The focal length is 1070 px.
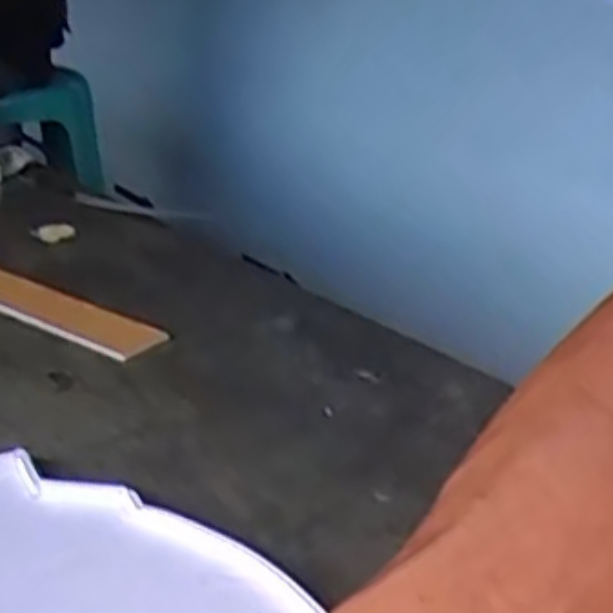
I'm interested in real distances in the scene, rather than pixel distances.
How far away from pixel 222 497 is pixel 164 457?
6.0 centimetres

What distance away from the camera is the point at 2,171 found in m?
1.328

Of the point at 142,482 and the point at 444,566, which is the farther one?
the point at 142,482

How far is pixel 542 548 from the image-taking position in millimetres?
329

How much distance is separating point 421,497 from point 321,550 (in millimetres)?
85

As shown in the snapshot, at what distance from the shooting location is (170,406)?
2.527ft

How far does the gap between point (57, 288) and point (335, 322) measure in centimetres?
25.7

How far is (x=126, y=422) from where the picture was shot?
2.446 feet

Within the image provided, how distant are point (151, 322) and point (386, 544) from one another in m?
0.346

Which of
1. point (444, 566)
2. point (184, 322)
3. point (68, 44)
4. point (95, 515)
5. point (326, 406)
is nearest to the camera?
point (444, 566)

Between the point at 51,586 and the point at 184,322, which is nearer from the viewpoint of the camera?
the point at 51,586

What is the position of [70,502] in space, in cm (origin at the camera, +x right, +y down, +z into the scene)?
(-14.1, 11.7, 63.3)

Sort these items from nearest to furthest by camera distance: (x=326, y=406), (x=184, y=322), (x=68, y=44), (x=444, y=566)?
(x=444, y=566) < (x=326, y=406) < (x=184, y=322) < (x=68, y=44)

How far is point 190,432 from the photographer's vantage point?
735 millimetres

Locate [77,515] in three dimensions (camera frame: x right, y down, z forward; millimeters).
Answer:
(-134, 123, 622)

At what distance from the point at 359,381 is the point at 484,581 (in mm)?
496

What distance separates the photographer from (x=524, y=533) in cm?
32.9

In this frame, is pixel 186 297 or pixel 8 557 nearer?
pixel 8 557

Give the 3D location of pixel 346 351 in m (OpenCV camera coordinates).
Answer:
(0.032, 0.037, 0.867)

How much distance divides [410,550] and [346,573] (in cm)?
27.8

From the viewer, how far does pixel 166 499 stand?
65.4 centimetres

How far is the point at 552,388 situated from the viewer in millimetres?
356

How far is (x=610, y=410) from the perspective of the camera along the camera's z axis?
13.62 inches
